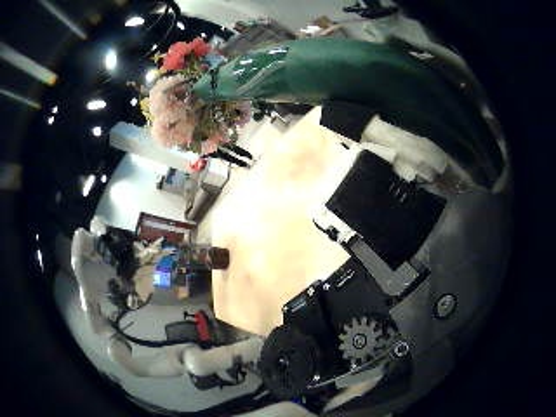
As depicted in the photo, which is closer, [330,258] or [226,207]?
[330,258]

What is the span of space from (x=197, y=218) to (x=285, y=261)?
171.43 inches

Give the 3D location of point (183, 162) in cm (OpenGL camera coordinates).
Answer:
(-260.8, 124.3, -321.2)

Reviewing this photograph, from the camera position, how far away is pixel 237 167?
281.4 cm

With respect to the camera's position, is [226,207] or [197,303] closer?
[226,207]

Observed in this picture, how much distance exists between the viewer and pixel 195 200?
346.3 centimetres

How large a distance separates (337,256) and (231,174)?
9.802ft

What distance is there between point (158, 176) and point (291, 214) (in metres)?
4.872

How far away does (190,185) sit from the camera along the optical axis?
358.4 cm

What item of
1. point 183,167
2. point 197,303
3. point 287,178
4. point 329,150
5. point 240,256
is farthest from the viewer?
point 183,167

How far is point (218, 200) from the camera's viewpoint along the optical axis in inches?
124.95

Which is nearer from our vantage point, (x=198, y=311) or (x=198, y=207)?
(x=198, y=311)

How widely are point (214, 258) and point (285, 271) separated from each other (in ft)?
1.268

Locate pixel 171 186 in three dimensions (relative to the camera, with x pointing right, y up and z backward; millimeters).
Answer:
(-3390, 619, -3619)

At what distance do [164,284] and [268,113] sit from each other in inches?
120.41

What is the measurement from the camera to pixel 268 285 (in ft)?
1.295

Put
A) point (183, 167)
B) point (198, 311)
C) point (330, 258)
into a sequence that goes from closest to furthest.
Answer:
point (330, 258) < point (198, 311) < point (183, 167)

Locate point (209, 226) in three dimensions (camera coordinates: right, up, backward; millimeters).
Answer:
(-1682, -556, -3200)

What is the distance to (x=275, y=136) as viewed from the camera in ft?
6.629

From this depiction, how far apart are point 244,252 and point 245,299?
19.8 centimetres

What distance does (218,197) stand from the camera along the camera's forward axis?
3239 millimetres

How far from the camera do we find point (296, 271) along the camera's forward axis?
339 mm

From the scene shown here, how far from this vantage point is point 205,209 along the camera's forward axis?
3699mm
